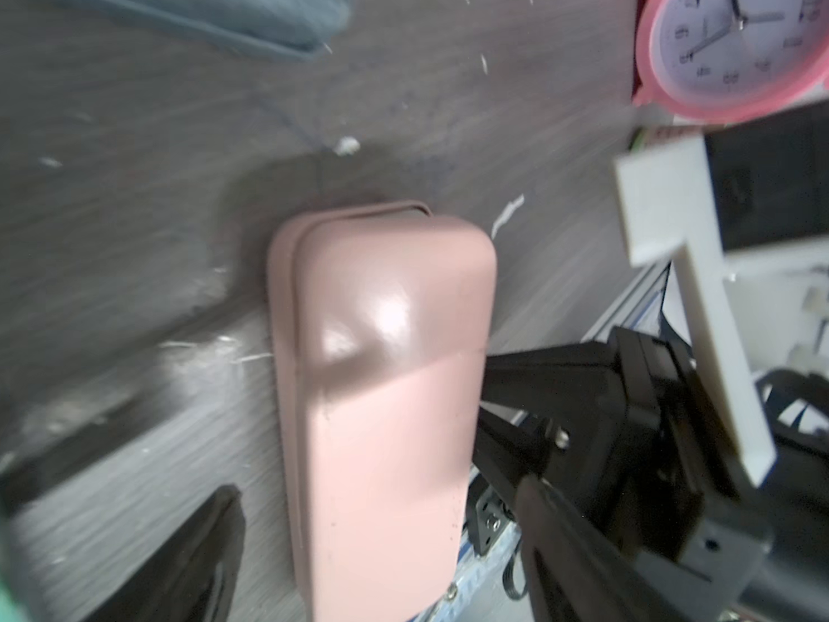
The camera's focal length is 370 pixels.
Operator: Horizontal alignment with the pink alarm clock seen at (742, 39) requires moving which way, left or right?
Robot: Right.
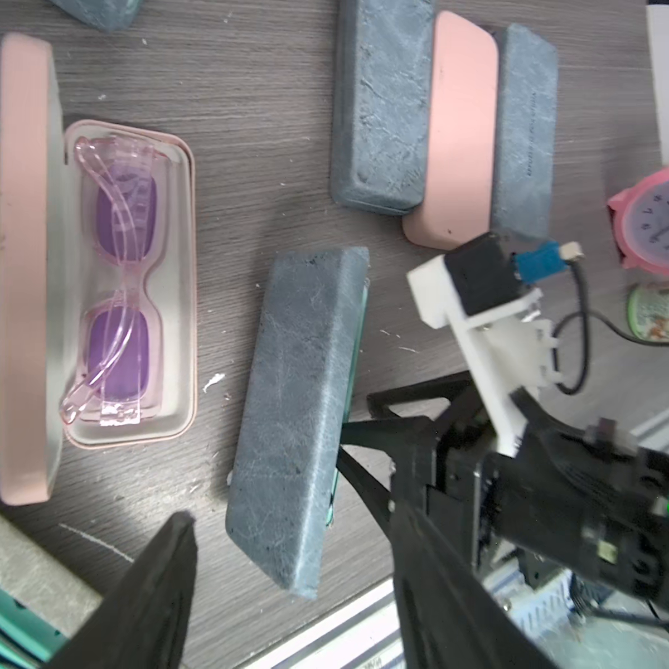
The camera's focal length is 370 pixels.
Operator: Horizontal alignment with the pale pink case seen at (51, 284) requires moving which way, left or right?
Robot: Left.
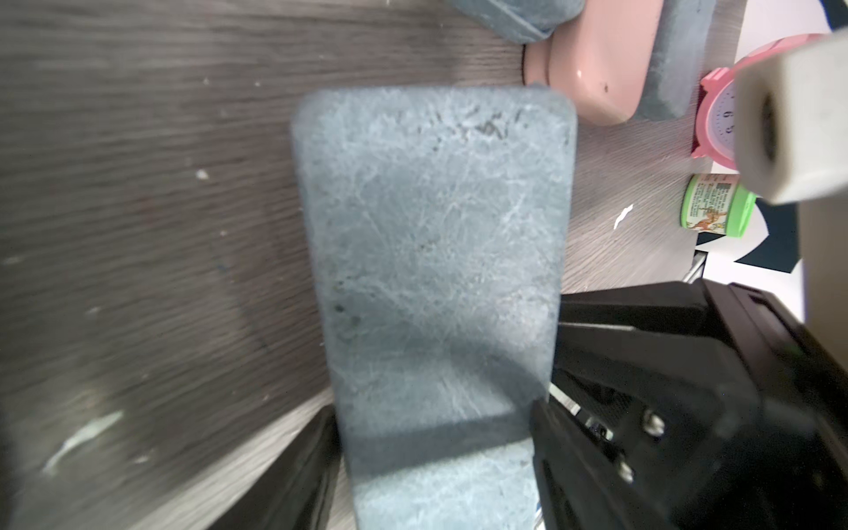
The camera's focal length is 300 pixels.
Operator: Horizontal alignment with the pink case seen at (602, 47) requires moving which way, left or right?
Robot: Right.
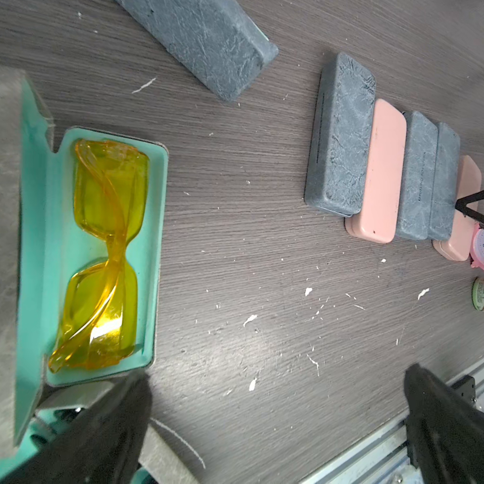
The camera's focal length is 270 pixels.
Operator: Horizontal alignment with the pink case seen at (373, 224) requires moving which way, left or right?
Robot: Right.
